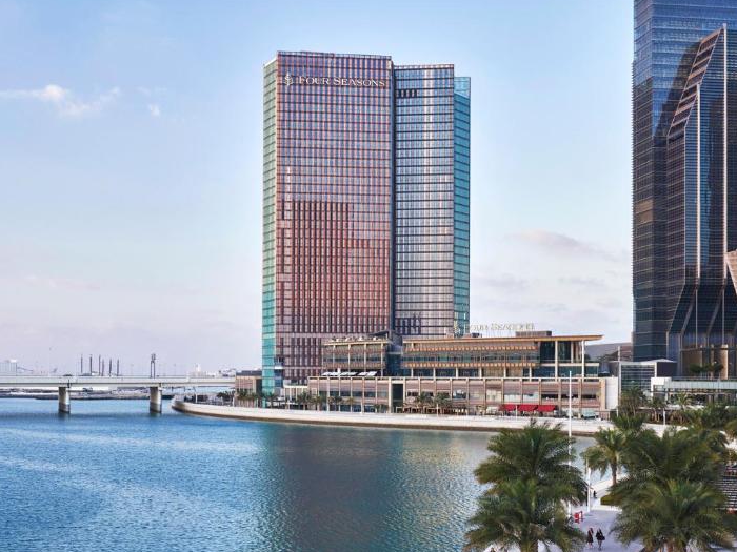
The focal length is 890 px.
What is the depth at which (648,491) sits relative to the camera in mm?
45845

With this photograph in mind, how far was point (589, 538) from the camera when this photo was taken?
59.3 metres

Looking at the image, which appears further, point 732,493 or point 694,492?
point 732,493

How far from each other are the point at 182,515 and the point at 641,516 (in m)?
47.1

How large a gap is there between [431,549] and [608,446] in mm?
23485

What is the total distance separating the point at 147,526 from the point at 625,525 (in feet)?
142

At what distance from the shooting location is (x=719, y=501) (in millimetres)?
42661

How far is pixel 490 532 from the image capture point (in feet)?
144

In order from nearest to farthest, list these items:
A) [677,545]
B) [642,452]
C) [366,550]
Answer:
[677,545] < [642,452] < [366,550]

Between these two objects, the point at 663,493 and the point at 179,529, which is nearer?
the point at 663,493

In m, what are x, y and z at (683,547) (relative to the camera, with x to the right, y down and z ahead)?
(15.08, 13.02, 42.60)

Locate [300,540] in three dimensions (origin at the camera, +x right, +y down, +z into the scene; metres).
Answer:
(-5.28, 20.64, 68.15)

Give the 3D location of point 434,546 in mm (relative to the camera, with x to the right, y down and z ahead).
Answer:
(4856, 20013, 65110)

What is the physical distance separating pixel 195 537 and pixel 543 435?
29681mm

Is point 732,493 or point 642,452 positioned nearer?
point 642,452

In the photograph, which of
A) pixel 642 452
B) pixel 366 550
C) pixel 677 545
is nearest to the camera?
pixel 677 545

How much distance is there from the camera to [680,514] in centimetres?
4219

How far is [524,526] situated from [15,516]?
52.4 m

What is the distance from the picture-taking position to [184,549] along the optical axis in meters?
64.7

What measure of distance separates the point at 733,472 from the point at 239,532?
44124 mm

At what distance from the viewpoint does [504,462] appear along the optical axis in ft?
183

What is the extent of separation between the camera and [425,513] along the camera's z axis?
7784 cm

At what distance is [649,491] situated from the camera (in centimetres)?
4566
